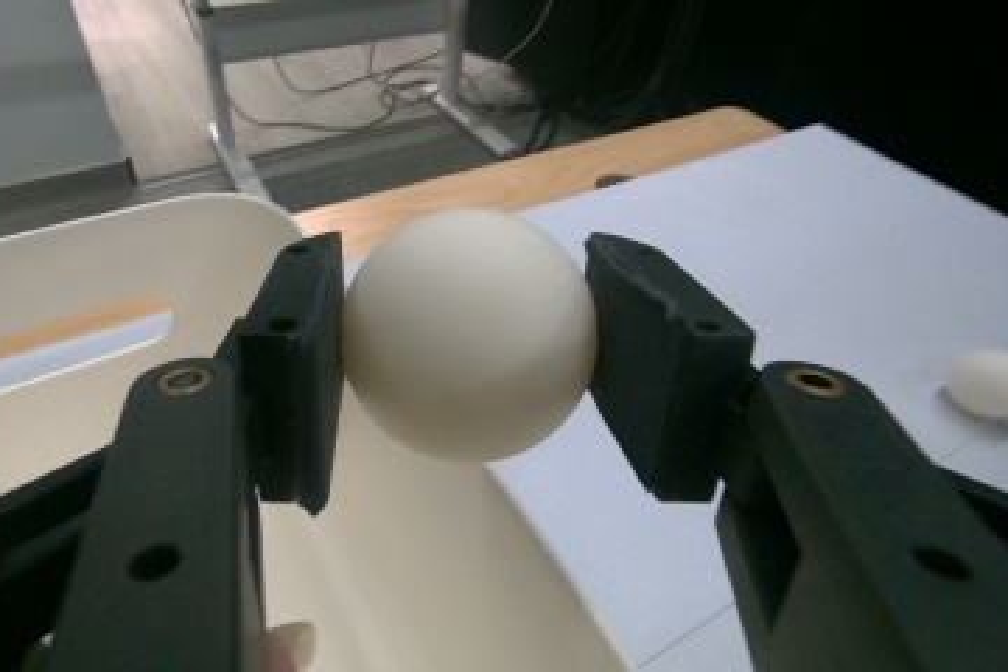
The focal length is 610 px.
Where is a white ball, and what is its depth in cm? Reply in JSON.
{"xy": [984, 379], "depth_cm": 34.1}
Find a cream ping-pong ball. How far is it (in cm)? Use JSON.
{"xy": [469, 306], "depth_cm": 10.0}
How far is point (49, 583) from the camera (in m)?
0.066
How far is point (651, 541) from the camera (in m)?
0.291
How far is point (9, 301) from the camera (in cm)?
21.4
